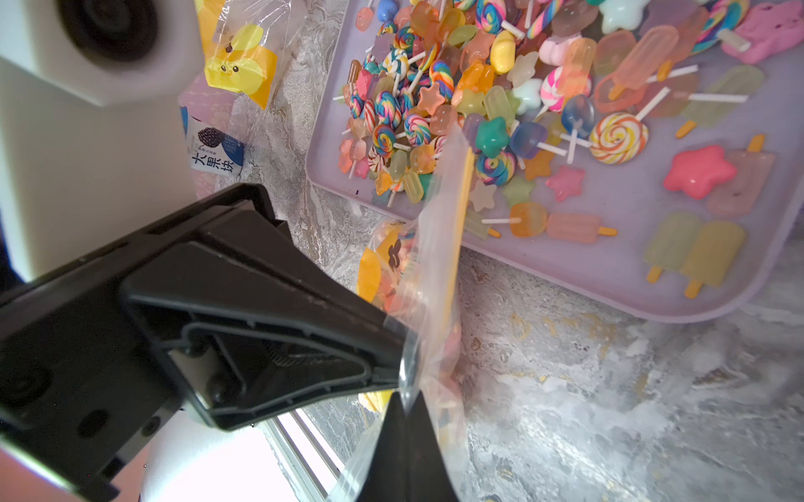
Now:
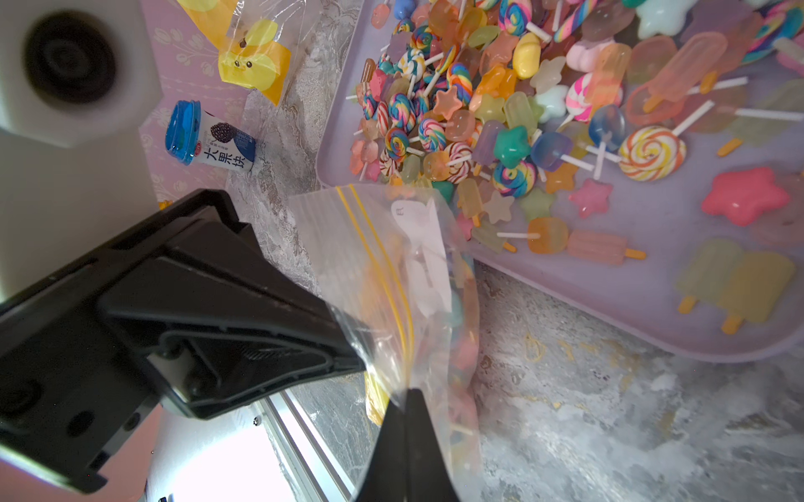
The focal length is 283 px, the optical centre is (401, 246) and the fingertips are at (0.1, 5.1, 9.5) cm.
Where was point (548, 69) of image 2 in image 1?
[523, 64]
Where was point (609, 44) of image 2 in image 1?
[577, 39]
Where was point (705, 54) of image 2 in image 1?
[660, 45]
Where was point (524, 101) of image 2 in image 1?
[502, 94]
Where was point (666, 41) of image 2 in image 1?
[627, 35]
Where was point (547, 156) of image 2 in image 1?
[525, 145]
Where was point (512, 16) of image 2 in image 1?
[488, 16]
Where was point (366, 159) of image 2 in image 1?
[355, 157]
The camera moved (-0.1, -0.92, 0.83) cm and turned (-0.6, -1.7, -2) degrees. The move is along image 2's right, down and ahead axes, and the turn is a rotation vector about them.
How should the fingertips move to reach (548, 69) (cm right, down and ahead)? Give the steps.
In image 1: (523, 64)
Lens distortion: small
With the camera's turn undone = (523, 64) rotated by (0.6, 1.7, 2) degrees = (540, 62)
Disparity in x = 540 − 548 = -8 px, too small to triangulate
Depth by eye ≈ 17.2 cm
Right of the camera ≈ 8.9 cm
Down from the camera ≈ -10.1 cm
From the fingertips = (right, down, depth) − fingertips = (8.9, -10.1, 17.2) − (0.1, 5.1, 9.5) = (8.8, -15.2, 7.7) cm
Is that point where the fingertips would close? no
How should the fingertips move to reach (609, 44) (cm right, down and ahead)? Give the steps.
In image 1: (577, 39)
Lens distortion: small, but non-square pixels can throw off triangulation
Depth by eye ≈ 15.1 cm
Right of the camera ≈ 11.2 cm
Down from the camera ≈ -10.1 cm
From the fingertips = (right, down, depth) − fingertips = (11.2, -10.1, 15.1) − (0.1, 5.1, 9.5) = (11.1, -15.2, 5.6) cm
Is that point where the fingertips would close? no
